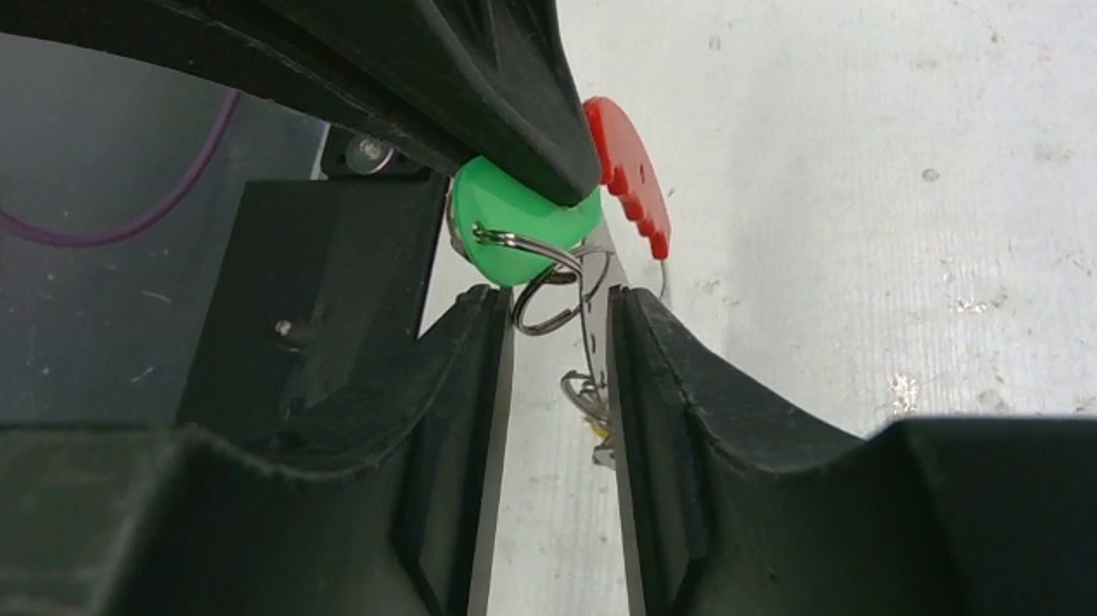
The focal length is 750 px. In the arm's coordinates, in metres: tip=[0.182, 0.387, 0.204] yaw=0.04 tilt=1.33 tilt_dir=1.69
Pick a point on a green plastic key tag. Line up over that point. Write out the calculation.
Green plastic key tag: at (493, 205)
Going straight down, the gripper lands at: (557, 305)
Gap right in the picture ≈ 0.000 m
Gap up in the picture ≈ 0.005 m
Picture right, in the arm's axes = (cos(yaw), sin(yaw)) = (cos(0.04), sin(0.04)) = (0.999, 0.040)
Picture up, in the arm's axes = (-sin(yaw), cos(yaw)) = (-0.040, 0.999)
Move = gap right * picture right + gap up * picture up = 0.000 * (0.999, 0.040) + 0.005 * (-0.040, 0.999) = (0.000, 0.005) m
Goal = tip + move = (0.182, 0.387) + (0.000, 0.005) = (0.182, 0.392) m
Length of the move = sqrt(0.000^2 + 0.005^2) = 0.005 m
Lined up to begin with (within 0.02 m)? 0.005 < 0.02, so yes
